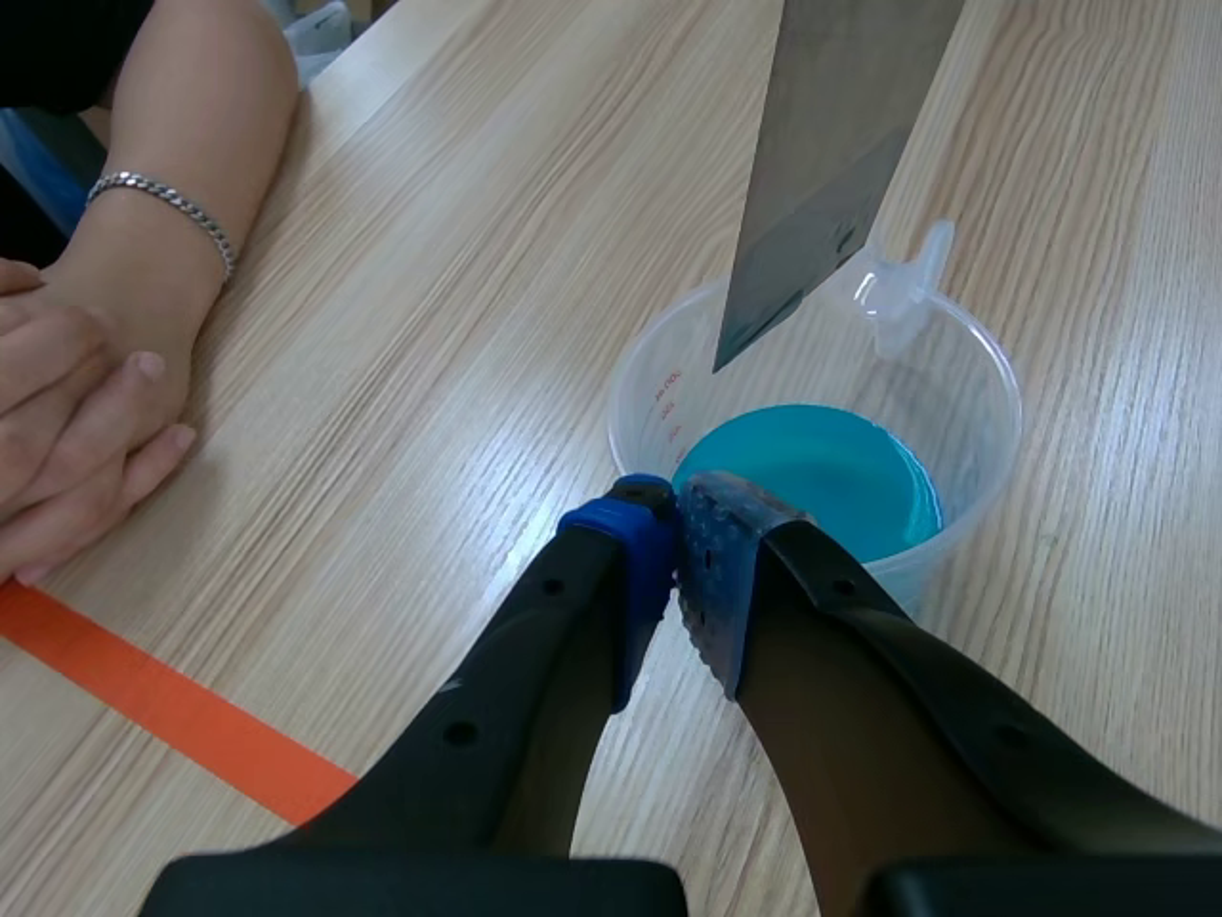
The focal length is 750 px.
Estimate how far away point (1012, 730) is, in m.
0.065
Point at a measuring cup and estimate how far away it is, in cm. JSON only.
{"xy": [875, 344], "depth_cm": 20.8}
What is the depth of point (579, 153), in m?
0.389
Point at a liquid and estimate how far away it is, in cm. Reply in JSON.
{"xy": [825, 459], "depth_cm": 24.0}
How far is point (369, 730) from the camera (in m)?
0.239
